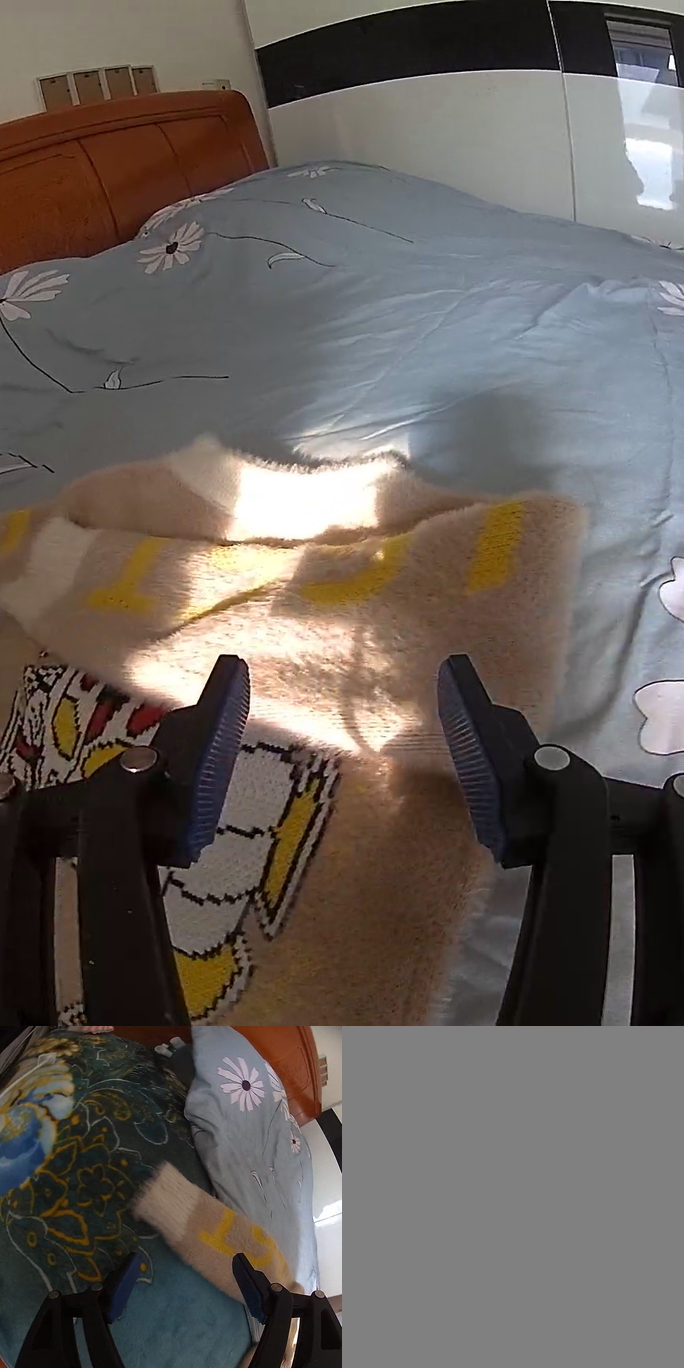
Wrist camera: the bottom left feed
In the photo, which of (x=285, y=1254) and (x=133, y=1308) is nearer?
(x=133, y=1308)

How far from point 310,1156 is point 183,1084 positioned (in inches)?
50.11

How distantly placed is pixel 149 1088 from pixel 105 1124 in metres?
0.133

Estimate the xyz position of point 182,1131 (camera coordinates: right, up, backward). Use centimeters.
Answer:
(1.8, 10.8, -25.1)

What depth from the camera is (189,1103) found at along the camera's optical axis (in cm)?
24.6

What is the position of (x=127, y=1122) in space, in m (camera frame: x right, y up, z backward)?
(-0.054, 0.091, -0.179)

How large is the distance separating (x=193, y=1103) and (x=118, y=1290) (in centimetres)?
28.0

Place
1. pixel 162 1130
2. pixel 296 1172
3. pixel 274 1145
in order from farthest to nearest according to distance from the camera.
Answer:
pixel 296 1172
pixel 274 1145
pixel 162 1130

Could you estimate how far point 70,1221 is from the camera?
0.104 metres

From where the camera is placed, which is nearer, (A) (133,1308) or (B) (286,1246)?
(A) (133,1308)

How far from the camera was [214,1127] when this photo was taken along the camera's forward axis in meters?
0.262

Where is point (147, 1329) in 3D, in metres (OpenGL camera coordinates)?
(-0.023, -0.111, -0.104)

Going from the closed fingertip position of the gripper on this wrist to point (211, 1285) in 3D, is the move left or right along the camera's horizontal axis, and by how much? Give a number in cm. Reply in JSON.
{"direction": "right", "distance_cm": 3.7}

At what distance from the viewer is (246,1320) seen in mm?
179

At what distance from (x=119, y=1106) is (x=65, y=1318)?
215 mm

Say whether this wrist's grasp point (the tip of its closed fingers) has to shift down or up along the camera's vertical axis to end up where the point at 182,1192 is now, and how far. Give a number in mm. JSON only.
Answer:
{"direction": "up", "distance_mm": 51}

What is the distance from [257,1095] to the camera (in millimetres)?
306

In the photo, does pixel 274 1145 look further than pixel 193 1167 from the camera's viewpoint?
Yes

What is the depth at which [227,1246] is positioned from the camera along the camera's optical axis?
0.584ft

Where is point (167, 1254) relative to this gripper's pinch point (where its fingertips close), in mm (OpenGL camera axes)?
(-14, -9, -21)

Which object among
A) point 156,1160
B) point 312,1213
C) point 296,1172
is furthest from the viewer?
point 312,1213

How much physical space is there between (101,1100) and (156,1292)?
0.218m

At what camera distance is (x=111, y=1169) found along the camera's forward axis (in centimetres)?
14.4

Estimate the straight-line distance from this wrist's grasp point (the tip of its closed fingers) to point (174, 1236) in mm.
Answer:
21

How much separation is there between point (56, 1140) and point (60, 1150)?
12 millimetres

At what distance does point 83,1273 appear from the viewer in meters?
0.096

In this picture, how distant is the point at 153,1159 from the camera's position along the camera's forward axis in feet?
0.609
